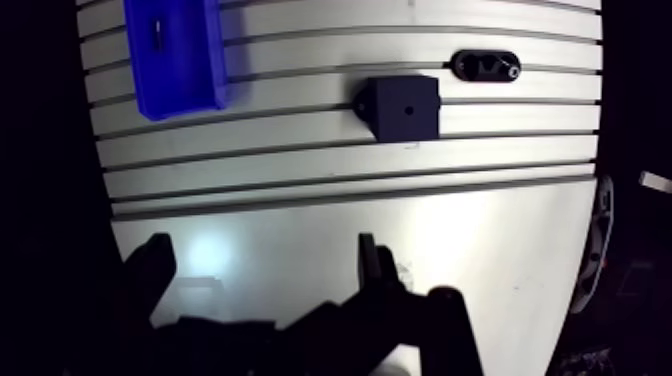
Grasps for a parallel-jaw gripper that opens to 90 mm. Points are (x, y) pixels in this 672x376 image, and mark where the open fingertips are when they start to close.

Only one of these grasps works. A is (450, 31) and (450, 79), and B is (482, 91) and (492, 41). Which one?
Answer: B

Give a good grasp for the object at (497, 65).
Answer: [[485, 45], [491, 89]]

